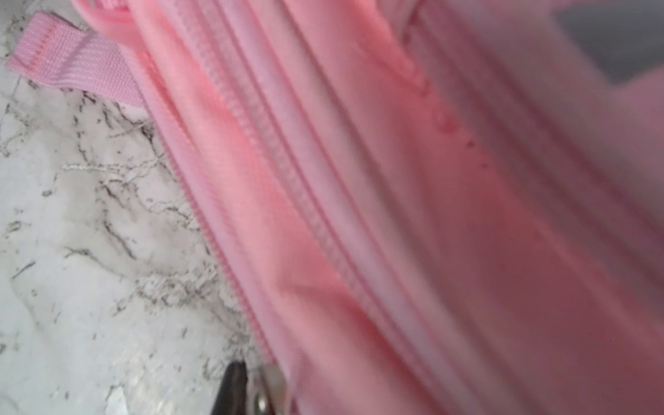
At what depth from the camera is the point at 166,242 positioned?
11.9cm

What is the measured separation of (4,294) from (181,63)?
100 mm

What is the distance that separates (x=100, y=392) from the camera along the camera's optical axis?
0.362 feet

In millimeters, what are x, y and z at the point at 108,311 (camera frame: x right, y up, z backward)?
(-71, -31, -115)

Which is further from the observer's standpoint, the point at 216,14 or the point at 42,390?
the point at 42,390

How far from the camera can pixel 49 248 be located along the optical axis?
0.12 meters

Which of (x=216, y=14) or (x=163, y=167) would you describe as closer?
(x=216, y=14)

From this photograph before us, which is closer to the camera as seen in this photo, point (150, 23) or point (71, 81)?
point (150, 23)

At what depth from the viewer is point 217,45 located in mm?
78

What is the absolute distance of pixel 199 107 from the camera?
0.09m

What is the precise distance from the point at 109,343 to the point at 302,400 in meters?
0.07

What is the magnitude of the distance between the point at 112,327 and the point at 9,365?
0.04m

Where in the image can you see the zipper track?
(259, 100)

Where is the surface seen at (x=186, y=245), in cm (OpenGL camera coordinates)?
(-4.7, -1.1, -11.9)

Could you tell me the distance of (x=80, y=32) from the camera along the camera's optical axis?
128mm

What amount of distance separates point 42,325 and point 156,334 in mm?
40

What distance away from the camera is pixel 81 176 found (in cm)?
12.4

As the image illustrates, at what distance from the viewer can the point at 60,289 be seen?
4.58 inches
